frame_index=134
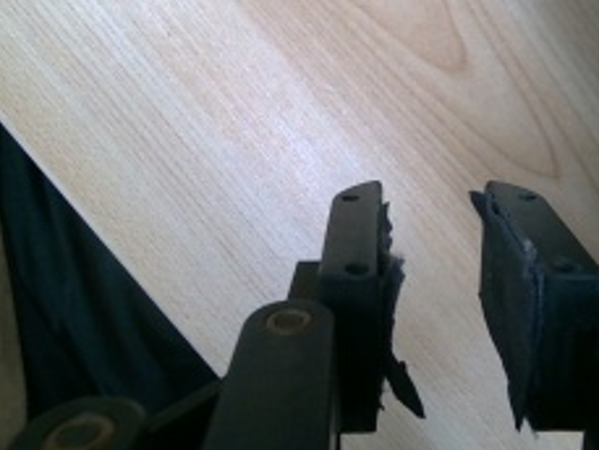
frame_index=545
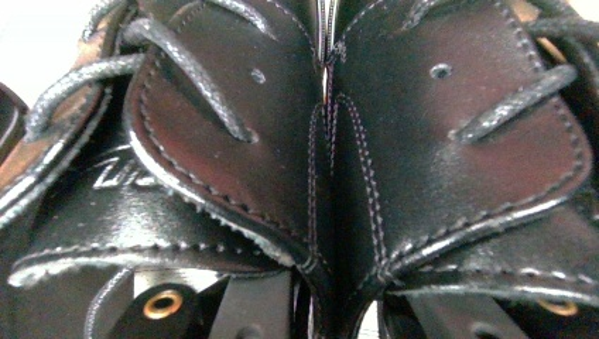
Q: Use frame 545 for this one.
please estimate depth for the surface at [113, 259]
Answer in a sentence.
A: The distance from the camera to the surface at [113, 259] is 5.2cm.
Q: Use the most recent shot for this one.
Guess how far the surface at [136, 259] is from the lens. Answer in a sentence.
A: The image puts the surface at [136, 259] at a depth of 5.3cm.
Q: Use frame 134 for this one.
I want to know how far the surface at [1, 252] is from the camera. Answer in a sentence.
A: The camera is separated from the surface at [1, 252] by 27.0cm.
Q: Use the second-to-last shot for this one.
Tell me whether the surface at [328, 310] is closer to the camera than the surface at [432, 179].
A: yes
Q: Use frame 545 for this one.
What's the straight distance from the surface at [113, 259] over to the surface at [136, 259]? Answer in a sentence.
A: Between the surface at [113, 259] and the surface at [136, 259], the distance is 0.4cm.
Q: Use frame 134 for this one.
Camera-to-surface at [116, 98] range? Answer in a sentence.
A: Measured from the camera, the surface at [116, 98] is 18.0cm away.
